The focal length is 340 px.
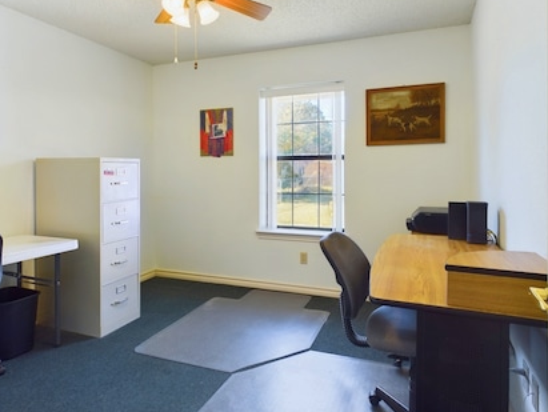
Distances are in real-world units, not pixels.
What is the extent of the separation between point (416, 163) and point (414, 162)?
0.08ft

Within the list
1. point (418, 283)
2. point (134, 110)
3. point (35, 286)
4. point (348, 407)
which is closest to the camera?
point (418, 283)

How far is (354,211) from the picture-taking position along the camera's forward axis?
10.5 feet

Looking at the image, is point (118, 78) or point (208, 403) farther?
point (118, 78)

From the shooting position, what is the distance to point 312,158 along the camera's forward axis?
3.44m

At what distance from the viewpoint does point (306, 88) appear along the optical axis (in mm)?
3275

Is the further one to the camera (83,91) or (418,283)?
(83,91)

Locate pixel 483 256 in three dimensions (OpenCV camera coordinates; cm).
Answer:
(74, 17, 119)

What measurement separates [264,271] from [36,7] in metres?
2.91

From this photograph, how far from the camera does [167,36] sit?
9.85 feet

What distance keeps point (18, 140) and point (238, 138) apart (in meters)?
1.80

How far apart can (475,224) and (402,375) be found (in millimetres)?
985

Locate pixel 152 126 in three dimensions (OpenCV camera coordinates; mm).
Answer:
(-1370, -943, 3962)

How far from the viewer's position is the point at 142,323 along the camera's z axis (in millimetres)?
2949

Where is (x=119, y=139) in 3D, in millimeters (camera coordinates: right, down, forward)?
(-1556, -706, 3567)

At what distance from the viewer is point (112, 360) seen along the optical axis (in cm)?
241

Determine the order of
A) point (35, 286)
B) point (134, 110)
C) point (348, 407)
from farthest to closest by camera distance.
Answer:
point (134, 110) → point (35, 286) → point (348, 407)

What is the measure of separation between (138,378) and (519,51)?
2.59 meters

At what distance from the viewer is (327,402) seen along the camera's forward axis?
1917 millimetres

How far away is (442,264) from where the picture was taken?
1581 mm

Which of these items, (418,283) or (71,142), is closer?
(418,283)

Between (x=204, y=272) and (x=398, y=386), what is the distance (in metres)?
2.40

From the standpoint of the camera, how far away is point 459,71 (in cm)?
269
